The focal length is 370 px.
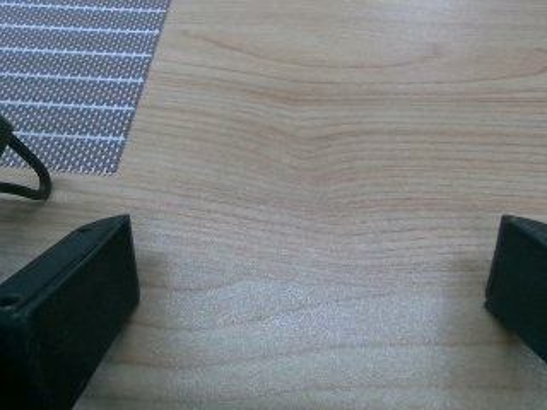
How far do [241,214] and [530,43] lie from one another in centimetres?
12.8

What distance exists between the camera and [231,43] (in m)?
0.140

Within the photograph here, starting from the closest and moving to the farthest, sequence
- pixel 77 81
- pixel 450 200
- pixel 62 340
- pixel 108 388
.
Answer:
pixel 62 340 < pixel 108 388 < pixel 450 200 < pixel 77 81

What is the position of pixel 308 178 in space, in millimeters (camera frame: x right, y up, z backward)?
(11, 8, -113)

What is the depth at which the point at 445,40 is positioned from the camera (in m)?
0.140

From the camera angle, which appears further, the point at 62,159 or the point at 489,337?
the point at 62,159

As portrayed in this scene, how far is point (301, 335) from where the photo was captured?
0.305 feet

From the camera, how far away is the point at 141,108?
0.127 m

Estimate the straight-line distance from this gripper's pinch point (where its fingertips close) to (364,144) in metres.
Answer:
0.033

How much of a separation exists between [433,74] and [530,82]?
1.36 inches

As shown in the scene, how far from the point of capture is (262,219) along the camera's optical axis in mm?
108

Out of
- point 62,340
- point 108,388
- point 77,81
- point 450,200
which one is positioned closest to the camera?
point 62,340

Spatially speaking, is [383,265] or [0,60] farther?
[0,60]

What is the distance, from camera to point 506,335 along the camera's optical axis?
92 millimetres

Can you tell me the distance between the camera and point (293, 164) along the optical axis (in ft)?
0.380

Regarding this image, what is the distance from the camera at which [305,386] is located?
0.288 ft

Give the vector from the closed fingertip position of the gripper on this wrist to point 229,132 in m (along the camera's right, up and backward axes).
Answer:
(-0.025, 0.030, -0.010)

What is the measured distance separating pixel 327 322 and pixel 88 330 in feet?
0.181

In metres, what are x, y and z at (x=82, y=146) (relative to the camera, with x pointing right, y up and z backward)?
(-0.061, 0.019, -0.120)

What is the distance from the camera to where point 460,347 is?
0.091 m

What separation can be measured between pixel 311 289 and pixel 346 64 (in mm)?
84

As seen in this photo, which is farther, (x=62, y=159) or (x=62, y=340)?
(x=62, y=159)

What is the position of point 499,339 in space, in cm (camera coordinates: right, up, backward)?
(5.7, -3.4, -9.2)

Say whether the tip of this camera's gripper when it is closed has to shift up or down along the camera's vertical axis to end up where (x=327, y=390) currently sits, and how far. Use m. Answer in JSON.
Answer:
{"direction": "down", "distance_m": 0.037}

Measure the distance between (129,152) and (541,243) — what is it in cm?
11.1

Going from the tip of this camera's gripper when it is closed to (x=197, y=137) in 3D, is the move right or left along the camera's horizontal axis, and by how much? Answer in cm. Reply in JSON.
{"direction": "left", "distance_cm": 3.5}

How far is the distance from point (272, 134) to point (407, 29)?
0.072 metres
